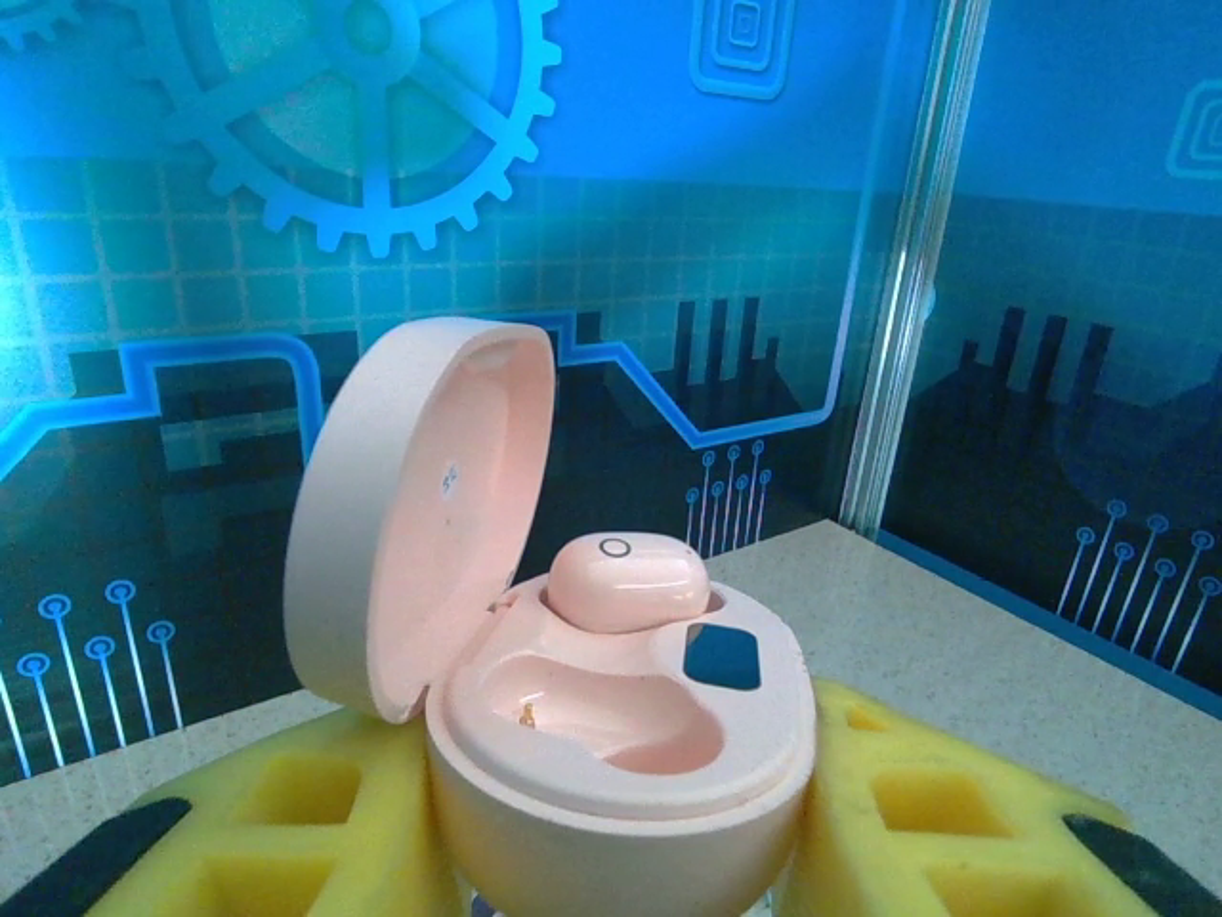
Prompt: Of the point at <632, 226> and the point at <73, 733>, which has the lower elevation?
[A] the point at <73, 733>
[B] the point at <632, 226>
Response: A

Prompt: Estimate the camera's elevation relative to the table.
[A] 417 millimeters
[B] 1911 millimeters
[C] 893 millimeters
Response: A

